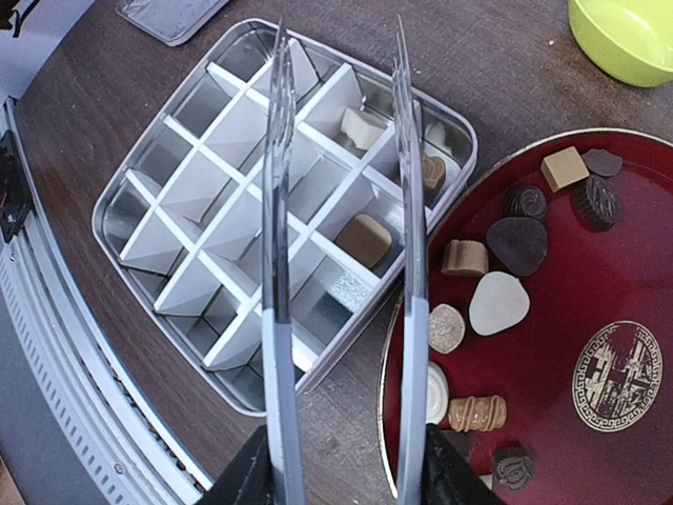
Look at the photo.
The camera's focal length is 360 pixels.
Seen from the camera, the white-divided tin box located at 167,190 lies at a depth of 19.4 cm.
As the crow flies, the white-divided tin box located at 167,190 to the red plate located at 611,274 is 27.4 cm.
Looking through the camera, point 311,450 is about 20.2 cm away.
The picture puts the red plate located at 611,274 at a depth of 17.5 cm.
Of point 417,408 and point 42,328, the one in front from the camera's view is point 417,408.
Of point 176,145 and point 507,329, the one nearer the lens is point 507,329.
The camera is separated from point 235,224 by 19.5 cm.
The camera is separated from point 326,314 by 21.2 cm.
